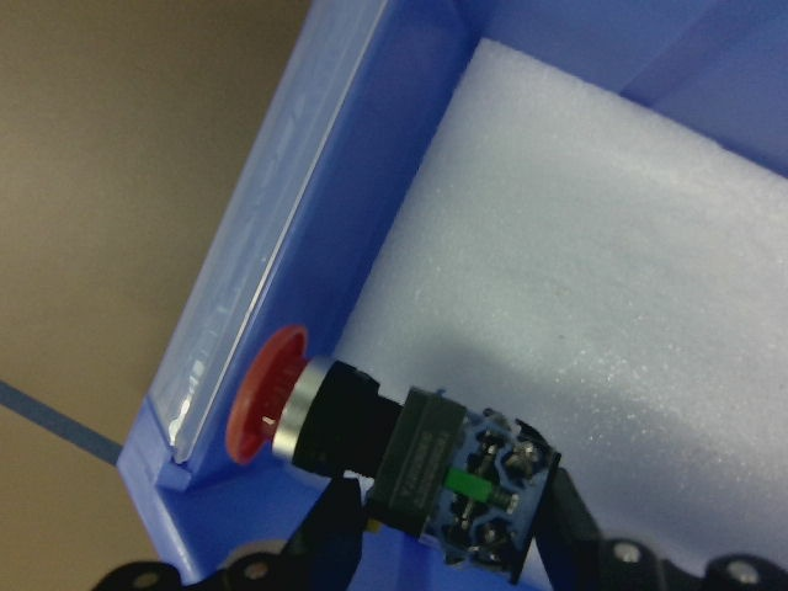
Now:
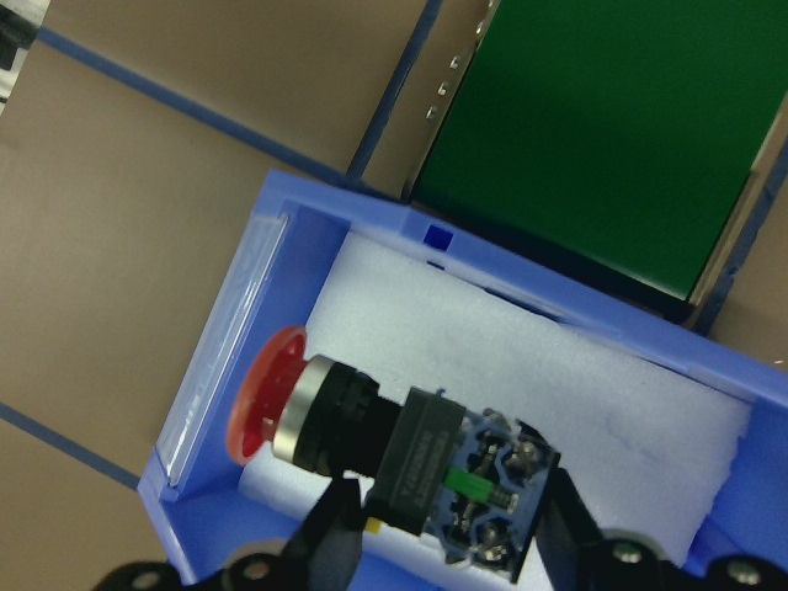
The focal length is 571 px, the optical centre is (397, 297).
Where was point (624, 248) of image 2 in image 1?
out of view
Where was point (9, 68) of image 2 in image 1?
out of view
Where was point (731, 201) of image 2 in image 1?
out of view
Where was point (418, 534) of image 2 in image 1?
moved
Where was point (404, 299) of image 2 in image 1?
[575, 158]
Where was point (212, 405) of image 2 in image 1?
[252, 322]
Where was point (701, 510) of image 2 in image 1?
out of view
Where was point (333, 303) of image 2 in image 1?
[450, 163]
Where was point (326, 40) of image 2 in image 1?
out of view
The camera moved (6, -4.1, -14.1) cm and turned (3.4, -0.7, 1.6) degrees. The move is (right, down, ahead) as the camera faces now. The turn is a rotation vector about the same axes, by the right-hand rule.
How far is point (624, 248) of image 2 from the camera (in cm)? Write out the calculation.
Match in image 1: out of view, so can't triangulate
Depth by eye ≈ 29.3 cm
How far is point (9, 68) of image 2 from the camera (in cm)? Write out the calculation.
Match in image 1: out of view, so can't triangulate
Depth by eye ≈ 39.3 cm
